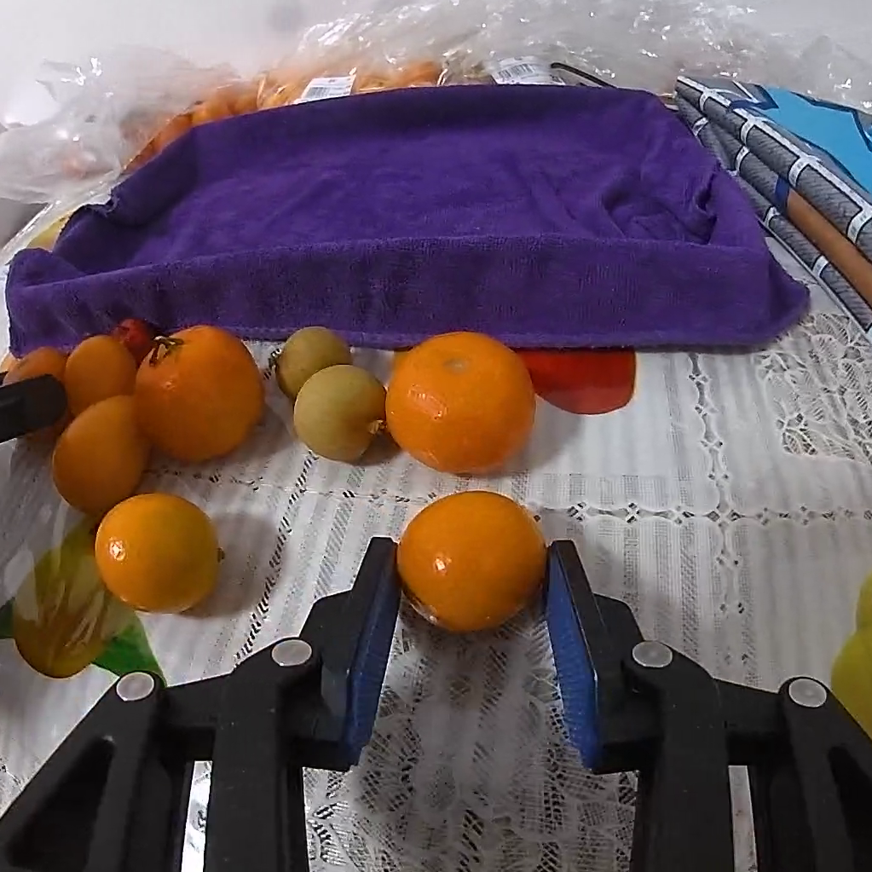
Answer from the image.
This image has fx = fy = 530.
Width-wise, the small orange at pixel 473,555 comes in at 3 cm.
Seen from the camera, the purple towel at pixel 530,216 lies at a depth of 23 cm.
